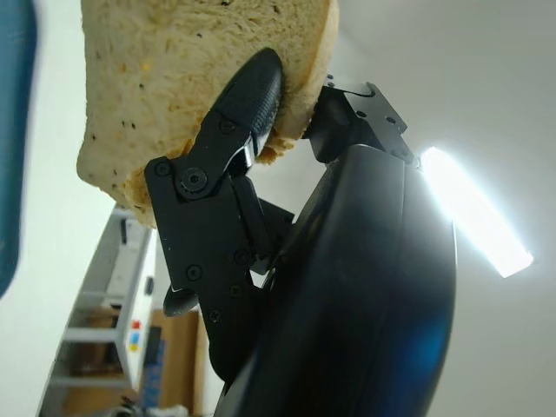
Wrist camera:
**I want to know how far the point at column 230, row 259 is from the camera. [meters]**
Around 0.076 meters.

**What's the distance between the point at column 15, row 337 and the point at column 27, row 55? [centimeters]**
Around 27.8 centimeters, point to point.

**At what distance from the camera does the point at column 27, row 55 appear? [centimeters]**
About 20.0 centimeters from the camera.

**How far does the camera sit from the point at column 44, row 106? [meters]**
0.243 meters, roughly.

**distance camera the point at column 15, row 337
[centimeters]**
The depth is 26.6 centimeters.

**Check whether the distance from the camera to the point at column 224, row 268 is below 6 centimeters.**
nope

